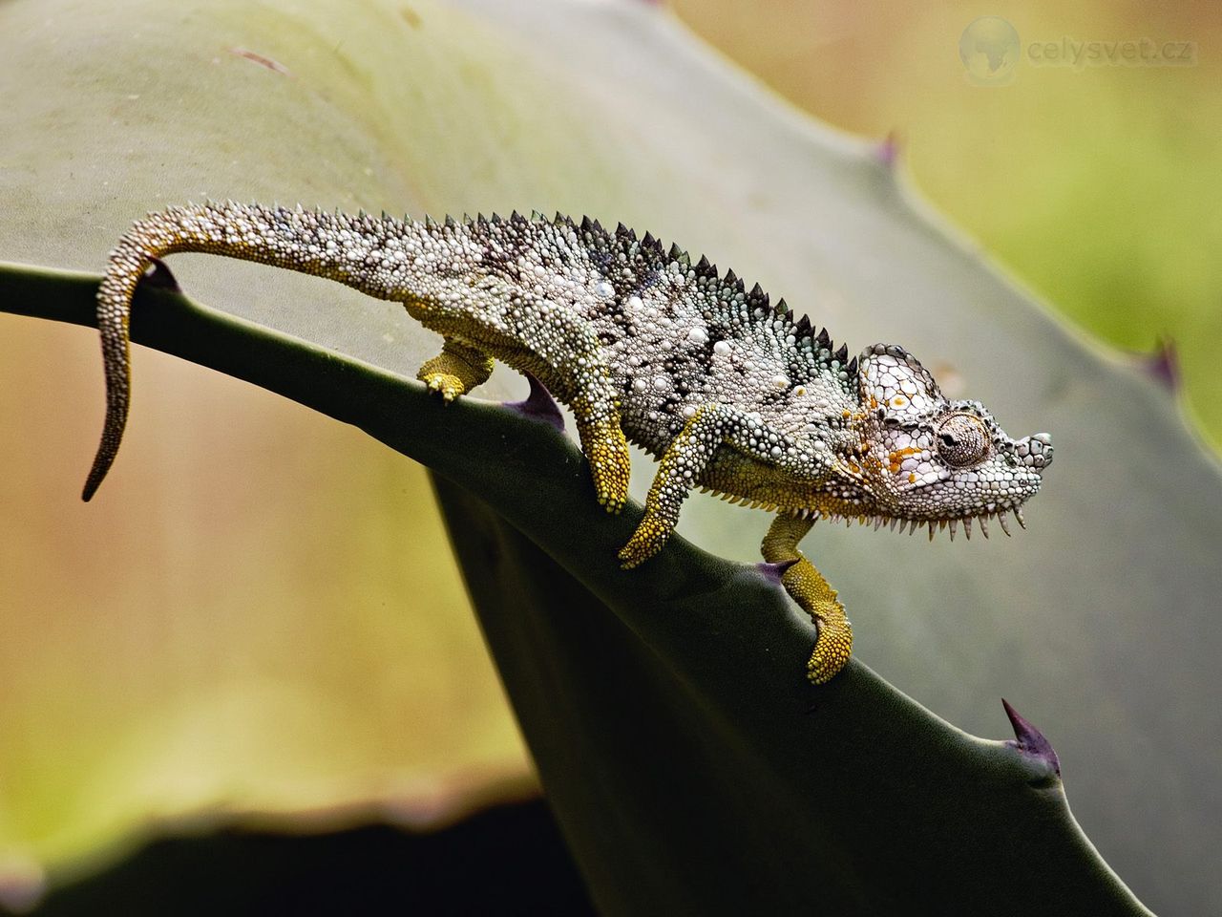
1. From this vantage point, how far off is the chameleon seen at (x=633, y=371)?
23.2 cm
